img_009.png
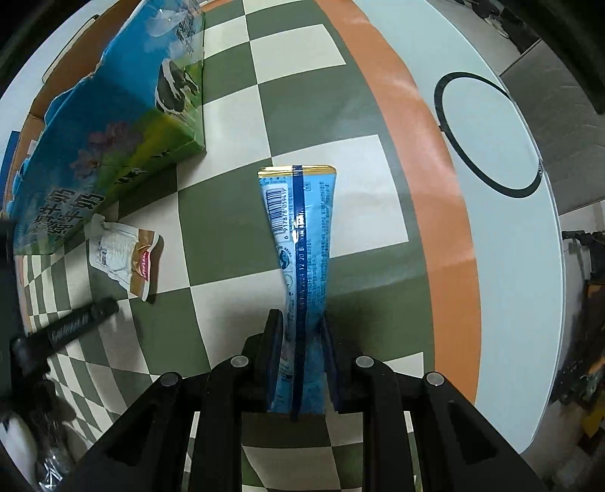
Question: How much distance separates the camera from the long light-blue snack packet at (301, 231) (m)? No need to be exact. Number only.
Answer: 0.13

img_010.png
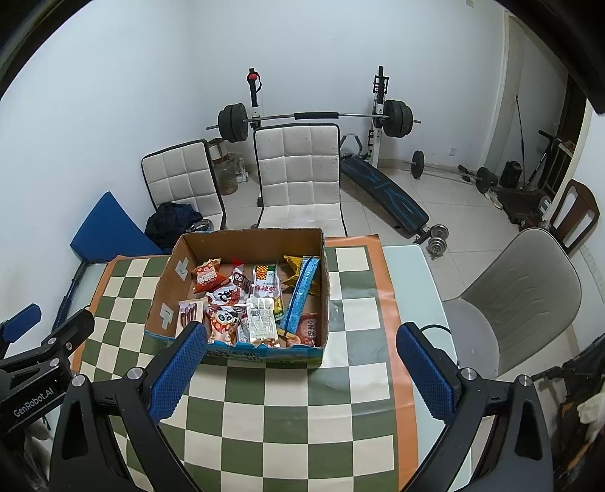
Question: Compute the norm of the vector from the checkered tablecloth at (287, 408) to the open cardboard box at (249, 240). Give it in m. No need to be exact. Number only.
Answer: 0.35

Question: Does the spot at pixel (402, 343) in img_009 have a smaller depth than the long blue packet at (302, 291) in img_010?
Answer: yes

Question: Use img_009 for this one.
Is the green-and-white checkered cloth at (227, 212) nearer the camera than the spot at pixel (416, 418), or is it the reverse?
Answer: spot at pixel (416, 418)

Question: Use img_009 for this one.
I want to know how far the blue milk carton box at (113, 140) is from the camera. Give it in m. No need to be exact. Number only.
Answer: 0.09

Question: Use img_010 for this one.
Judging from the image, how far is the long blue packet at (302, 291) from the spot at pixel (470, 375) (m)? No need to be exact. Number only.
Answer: 0.37

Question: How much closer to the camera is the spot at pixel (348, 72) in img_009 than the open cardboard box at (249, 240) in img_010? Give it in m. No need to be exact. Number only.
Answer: 0.36

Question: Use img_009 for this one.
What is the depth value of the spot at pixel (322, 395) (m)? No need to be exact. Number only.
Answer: 0.13

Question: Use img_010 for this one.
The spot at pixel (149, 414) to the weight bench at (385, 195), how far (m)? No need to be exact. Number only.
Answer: 1.71

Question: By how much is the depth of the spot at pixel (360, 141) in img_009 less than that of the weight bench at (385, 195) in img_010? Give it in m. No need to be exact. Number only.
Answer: 1.42

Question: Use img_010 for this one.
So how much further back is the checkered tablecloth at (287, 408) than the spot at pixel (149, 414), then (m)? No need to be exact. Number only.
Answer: 0.29

